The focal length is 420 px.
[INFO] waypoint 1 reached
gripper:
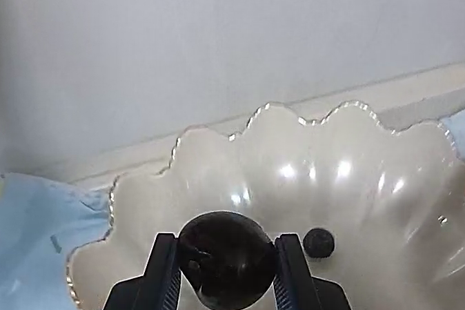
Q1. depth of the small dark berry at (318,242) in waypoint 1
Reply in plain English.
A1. Looking through the camera, the small dark berry at (318,242) in waypoint 1 is about 27.2 cm away.

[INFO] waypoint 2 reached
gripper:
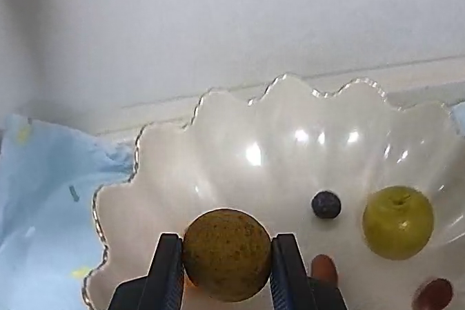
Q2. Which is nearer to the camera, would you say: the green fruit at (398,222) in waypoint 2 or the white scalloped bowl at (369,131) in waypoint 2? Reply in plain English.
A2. Measured from the camera, the closer of the green fruit at (398,222) in waypoint 2 and the white scalloped bowl at (369,131) in waypoint 2 is the green fruit.

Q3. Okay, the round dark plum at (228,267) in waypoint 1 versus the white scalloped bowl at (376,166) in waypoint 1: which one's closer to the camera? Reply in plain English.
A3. From the camera's viewpoint, the closer of the round dark plum at (228,267) in waypoint 1 and the white scalloped bowl at (376,166) in waypoint 1 is the round dark plum.

